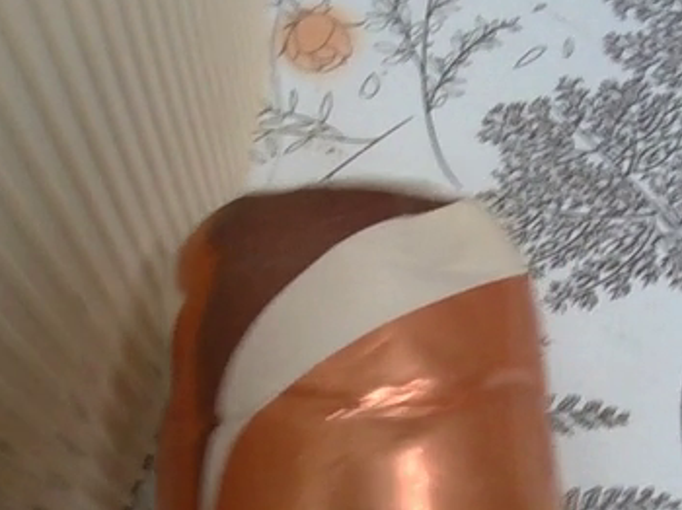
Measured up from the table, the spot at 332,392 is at 6.2 cm.
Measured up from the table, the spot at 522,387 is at 5.9 cm.
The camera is 14.3 cm above the table.
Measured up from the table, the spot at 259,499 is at 6.0 cm.
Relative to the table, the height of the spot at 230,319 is 6.3 cm.
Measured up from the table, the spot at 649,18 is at 0.0 cm.
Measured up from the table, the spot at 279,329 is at 6.3 cm.
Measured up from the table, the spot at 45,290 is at 6.2 cm.
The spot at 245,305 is 6.3 cm above the table.
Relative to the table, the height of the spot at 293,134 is 0.0 cm.
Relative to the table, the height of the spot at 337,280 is 6.4 cm.
